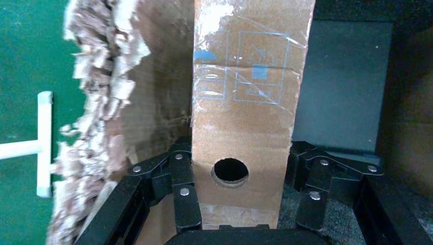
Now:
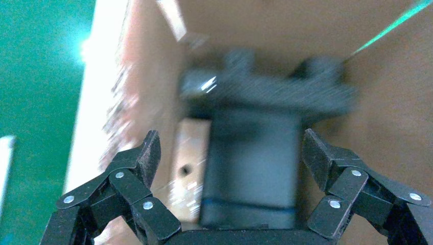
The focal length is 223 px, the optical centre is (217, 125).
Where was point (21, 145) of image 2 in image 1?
[30, 71]
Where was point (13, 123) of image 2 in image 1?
[15, 43]
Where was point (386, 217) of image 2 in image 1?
on the gripper
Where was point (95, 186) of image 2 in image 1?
on the gripper
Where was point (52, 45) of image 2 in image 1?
out of view
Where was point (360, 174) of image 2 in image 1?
on the gripper
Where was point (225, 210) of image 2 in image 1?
hidden
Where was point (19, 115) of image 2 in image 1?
[20, 32]
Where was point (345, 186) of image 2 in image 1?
on the gripper
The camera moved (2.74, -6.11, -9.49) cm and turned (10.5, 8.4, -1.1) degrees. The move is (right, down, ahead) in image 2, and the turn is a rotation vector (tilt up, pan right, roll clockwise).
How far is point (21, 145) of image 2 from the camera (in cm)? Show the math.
In image 1: (30, 71)
Lens distortion: small
With the camera's turn undone = (30, 71) rotated by (-10.5, -8.4, 1.1) degrees = (-26, 104)
Parallax in x = -26 − 21 = -47 px
Pixels from centre = -26 − 217 = -243 px
Depth = (focal length × move right − pixels from centre × move ahead) ÷ parallax = (223 × 2.74 − (-243) × (-9.49)) ÷ (-47) = (611.02 − 2306.07) ÷ (-47) = -1695.05 ÷ (-47) = 36.1 cm
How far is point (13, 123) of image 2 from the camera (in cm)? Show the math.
In image 1: (15, 43)
Lens distortion: small
With the camera's turn undone = (15, 43) rotated by (-10.5, -8.4, 1.1) degrees = (-38, 73)
Parallax in x = -38 − 13 = -51 px
Pixels from centre = -38 − 217 = -255 px
Depth = (focal length × move right − pixels from centre × move ahead) ÷ parallax = (223 × 2.74 − (-255) × (-9.49)) ÷ (-51) = (611.02 − 2419.95) ÷ (-51) = -1808.93 ÷ (-51) = 35.5 cm
